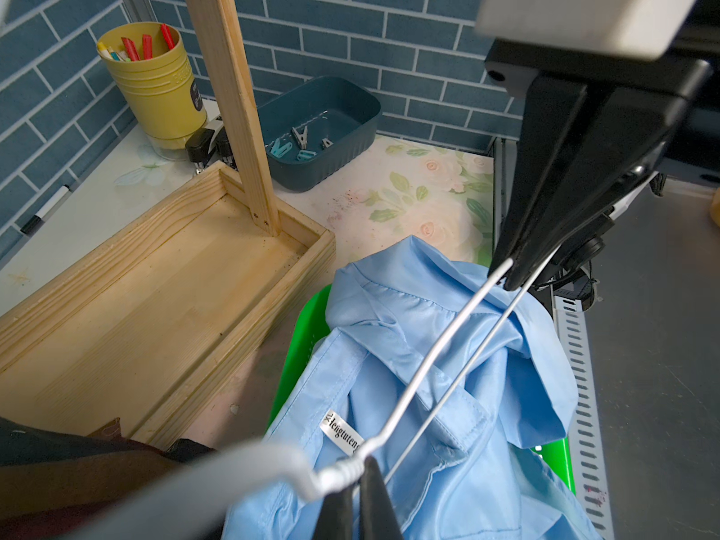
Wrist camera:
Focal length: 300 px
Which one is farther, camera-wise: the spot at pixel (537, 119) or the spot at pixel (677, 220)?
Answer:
Of the spot at pixel (537, 119) and the spot at pixel (677, 220), the camera is farther from the spot at pixel (677, 220).
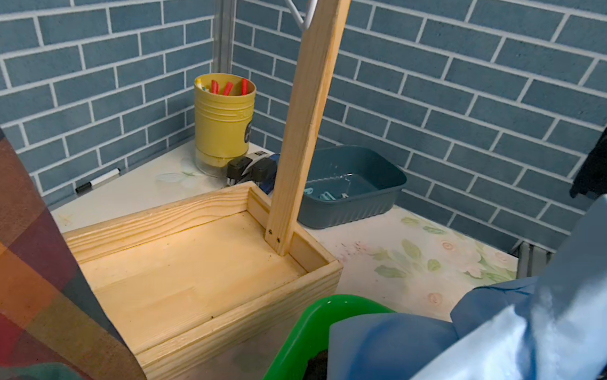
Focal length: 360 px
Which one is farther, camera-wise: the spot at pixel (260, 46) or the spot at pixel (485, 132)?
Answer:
Of the spot at pixel (260, 46) and the spot at pixel (485, 132), the camera is farther from the spot at pixel (260, 46).
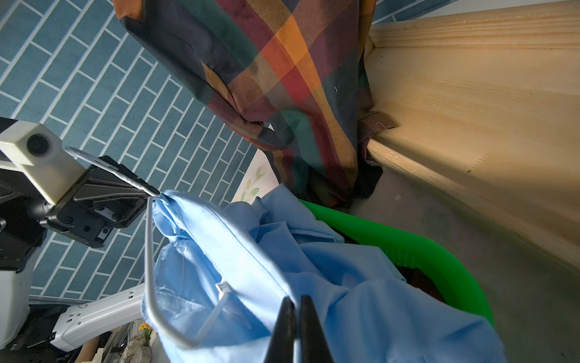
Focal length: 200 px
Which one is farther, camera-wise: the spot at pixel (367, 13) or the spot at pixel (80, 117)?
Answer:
Of the spot at pixel (367, 13) and the spot at pixel (80, 117), the camera is farther from the spot at pixel (80, 117).
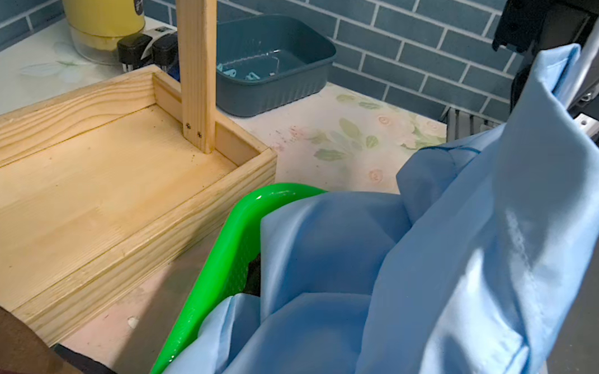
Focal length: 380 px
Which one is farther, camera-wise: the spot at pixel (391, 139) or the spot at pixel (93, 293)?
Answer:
Of the spot at pixel (391, 139) and the spot at pixel (93, 293), the camera is farther from the spot at pixel (391, 139).
